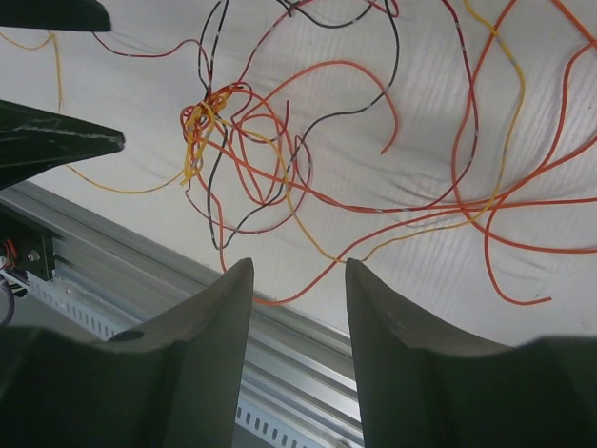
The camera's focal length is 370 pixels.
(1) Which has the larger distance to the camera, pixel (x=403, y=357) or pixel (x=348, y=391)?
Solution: pixel (x=348, y=391)
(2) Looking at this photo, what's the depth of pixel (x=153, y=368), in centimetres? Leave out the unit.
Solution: 5.2
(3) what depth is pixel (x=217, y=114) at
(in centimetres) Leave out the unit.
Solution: 28.6
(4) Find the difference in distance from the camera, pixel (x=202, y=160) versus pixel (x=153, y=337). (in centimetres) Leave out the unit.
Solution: 23.3
